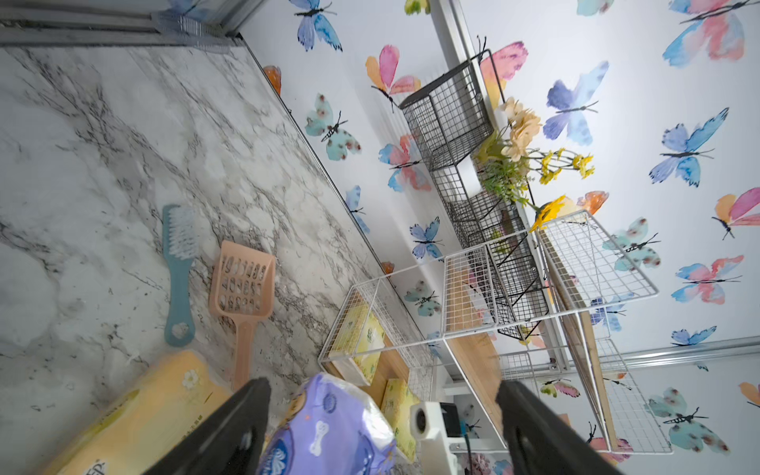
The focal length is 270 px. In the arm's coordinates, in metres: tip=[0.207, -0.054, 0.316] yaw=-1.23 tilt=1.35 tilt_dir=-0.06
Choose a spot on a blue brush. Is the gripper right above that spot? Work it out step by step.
Blue brush: at (179, 267)
Going straight down, the gripper lands at: (60, 430)
Gap right in the picture: about 0.023 m
Gap up in the picture: about 0.156 m
Picture right, in the arm's axes = (cos(yaw), sin(yaw)) = (cos(-1.23), sin(-1.23)) = (0.334, -0.942)
Picture up, in the arm's axes = (-sin(yaw), cos(yaw)) = (0.942, 0.334)
Move = gap right * picture right + gap up * picture up = 0.023 * (0.334, -0.942) + 0.156 * (0.942, 0.334) = (0.155, 0.030) m
New position = tip + move = (0.207, -0.054) + (0.155, 0.030) = (0.362, -0.024) m
Distance to move = sqrt(0.155^2 + 0.030^2) = 0.158 m
Lined up (within 0.02 m)? 0.158 >= 0.02, so no
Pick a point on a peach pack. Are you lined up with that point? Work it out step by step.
Peach pack: at (144, 415)
Going straight down, the gripper lands at: (60, 430)
Gap right in the picture: about 0.035 m
Gap up in the picture: about 0.010 m
Picture right, in the arm's axes = (cos(yaw), sin(yaw)) = (cos(-1.23), sin(-1.23)) = (0.334, -0.942)
Picture up, in the arm's axes = (-sin(yaw), cos(yaw)) = (0.942, 0.334)
Move = gap right * picture right + gap up * picture up = 0.035 * (0.334, -0.942) + 0.010 * (0.942, 0.334) = (0.021, -0.030) m
New position = tip + move = (0.207, -0.054) + (0.021, -0.030) = (0.228, -0.084) m
Distance to move = sqrt(0.021^2 + (-0.030)^2) = 0.037 m
Lined up (within 0.02 m)? 0.037 >= 0.02, so no
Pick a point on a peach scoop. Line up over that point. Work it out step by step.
Peach scoop: at (242, 287)
Going straight down, the gripper lands at: (60, 430)
Gap right in the picture: about 0.107 m
Gap up in the picture: about 0.169 m
Picture right, in the arm's axes = (cos(yaw), sin(yaw)) = (cos(-1.23), sin(-1.23)) = (0.334, -0.942)
Picture up, in the arm's axes = (-sin(yaw), cos(yaw)) = (0.942, 0.334)
Move = gap right * picture right + gap up * picture up = 0.107 * (0.334, -0.942) + 0.169 * (0.942, 0.334) = (0.195, -0.044) m
New position = tip + move = (0.207, -0.054) + (0.195, -0.044) = (0.402, -0.098) m
Distance to move = sqrt(0.195^2 + (-0.044)^2) = 0.200 m
Lined up to begin with (within 0.02 m)? 0.200 >= 0.02, so no
